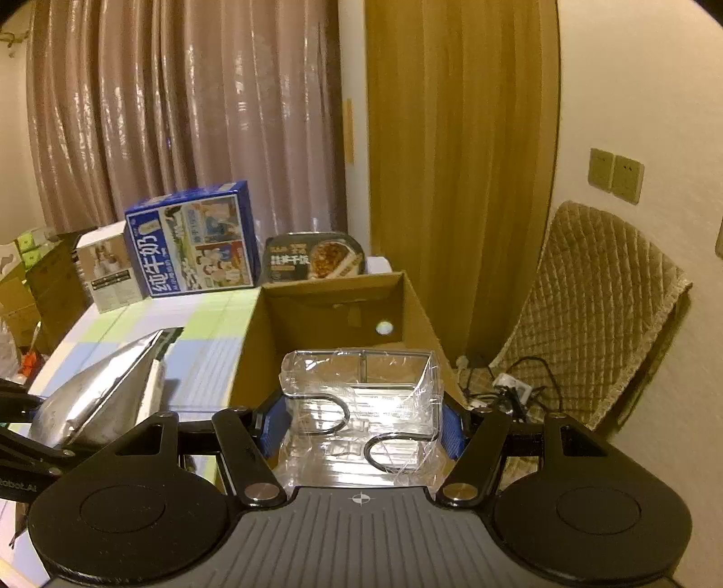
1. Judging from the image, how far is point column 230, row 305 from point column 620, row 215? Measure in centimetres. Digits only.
85.9
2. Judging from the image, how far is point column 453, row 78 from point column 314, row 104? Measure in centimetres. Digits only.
85.6
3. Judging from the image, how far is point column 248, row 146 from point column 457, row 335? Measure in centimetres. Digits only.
121.3
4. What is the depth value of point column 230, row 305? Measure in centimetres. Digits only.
67.7
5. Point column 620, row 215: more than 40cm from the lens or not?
Yes.
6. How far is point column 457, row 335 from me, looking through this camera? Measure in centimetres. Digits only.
100.2
